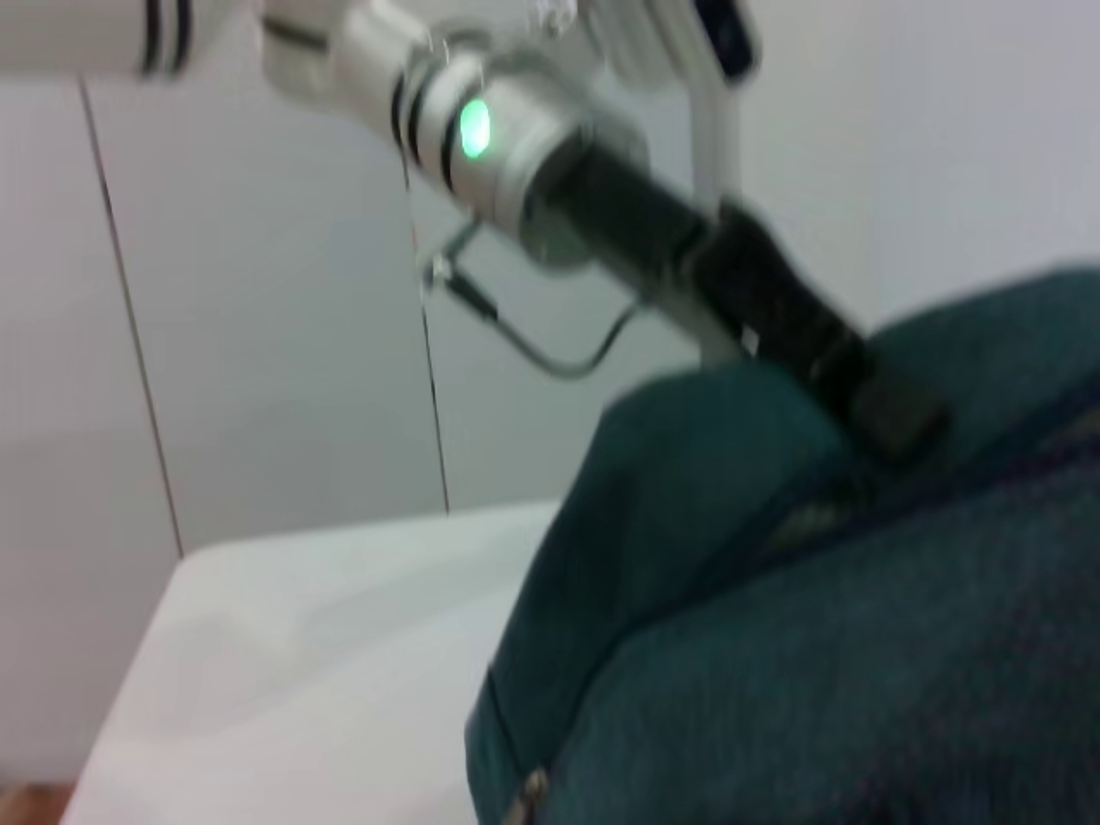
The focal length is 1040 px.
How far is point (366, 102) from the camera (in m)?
0.447
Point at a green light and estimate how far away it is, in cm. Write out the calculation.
Position in the image: (473, 124)
Opposite edges: (475, 98), (475, 158)
Size in pixels = 158 - 98 = 60 px
Actual size ≈ 2.4 cm
Distance = focal length · actual size / size in pixels = 1040 · 2.4 / 60 = 41.6 cm
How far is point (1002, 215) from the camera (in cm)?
72.4
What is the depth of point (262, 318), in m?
1.279
